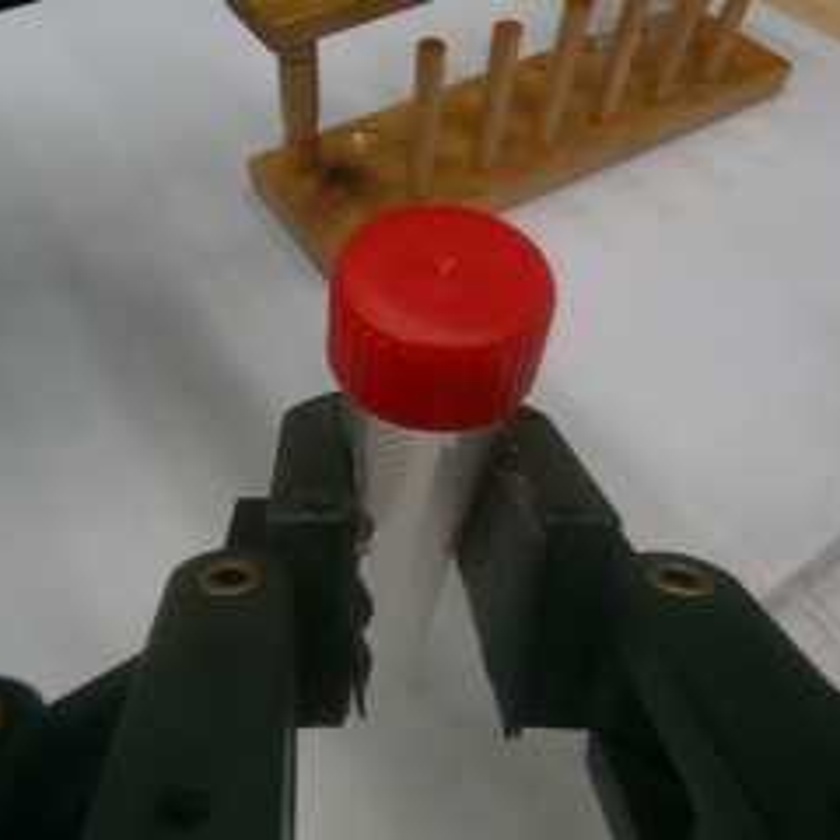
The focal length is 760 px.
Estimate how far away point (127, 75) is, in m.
0.369
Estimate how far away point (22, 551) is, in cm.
22.3
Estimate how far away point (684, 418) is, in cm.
24.7
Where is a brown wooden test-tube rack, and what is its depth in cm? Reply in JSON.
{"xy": [491, 138], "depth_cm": 28.1}
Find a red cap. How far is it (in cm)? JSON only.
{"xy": [442, 274], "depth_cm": 6.0}
